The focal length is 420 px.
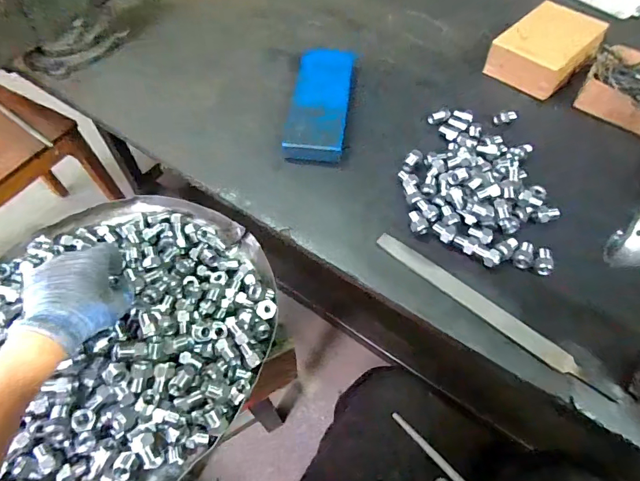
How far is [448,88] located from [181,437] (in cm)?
64.1

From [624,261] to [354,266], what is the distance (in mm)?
279

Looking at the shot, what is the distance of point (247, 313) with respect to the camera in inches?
20.00

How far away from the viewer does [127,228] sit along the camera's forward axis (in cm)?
55.8

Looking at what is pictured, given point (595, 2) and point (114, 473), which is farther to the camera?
point (595, 2)

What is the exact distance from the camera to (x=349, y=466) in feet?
1.75

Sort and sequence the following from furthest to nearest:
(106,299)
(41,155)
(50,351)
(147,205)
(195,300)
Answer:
(41,155) → (147,205) → (195,300) → (106,299) → (50,351)

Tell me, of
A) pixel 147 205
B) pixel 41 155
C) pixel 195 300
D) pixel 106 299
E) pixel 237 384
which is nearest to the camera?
pixel 106 299

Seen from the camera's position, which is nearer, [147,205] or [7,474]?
[7,474]

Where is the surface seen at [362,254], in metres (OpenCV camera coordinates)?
(0.055, 0.018, 0.537)

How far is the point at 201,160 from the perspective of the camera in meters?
0.64

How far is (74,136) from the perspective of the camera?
88.8 cm

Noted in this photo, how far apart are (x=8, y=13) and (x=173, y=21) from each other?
0.32 m

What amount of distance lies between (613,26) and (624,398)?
764mm

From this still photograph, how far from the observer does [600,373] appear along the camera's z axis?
0.45 metres

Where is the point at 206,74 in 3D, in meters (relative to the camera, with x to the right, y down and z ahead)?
(-0.224, -0.328, 0.817)

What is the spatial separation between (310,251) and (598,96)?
50.9 centimetres

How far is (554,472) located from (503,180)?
400 millimetres

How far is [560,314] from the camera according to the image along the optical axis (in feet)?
1.65

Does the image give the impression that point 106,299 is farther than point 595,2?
No

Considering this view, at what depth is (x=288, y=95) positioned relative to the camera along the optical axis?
0.66 m

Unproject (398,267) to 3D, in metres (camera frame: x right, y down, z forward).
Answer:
(0.099, 0.033, 0.527)

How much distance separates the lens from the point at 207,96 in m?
0.75
